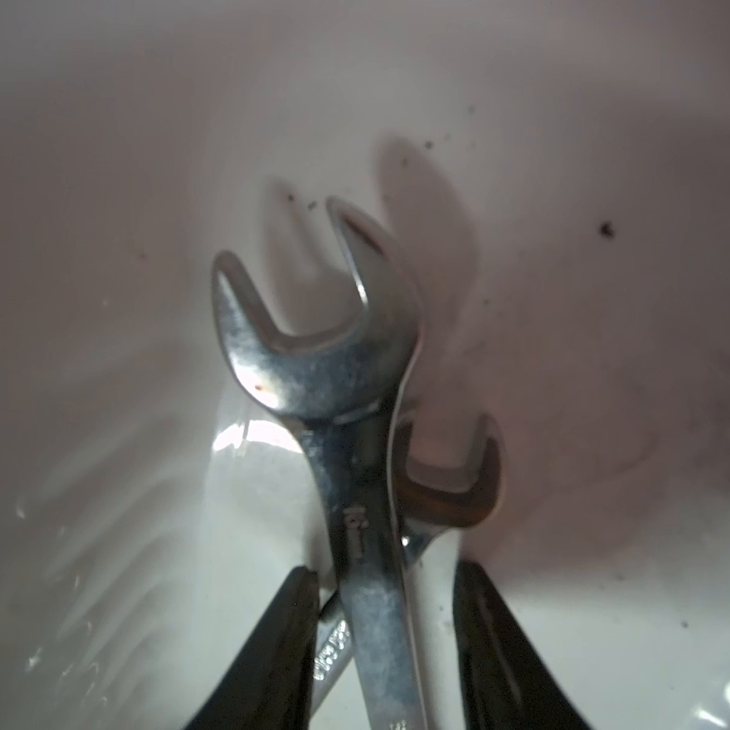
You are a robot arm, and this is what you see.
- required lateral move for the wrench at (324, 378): left
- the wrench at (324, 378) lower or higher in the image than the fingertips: higher
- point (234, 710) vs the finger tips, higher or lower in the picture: lower
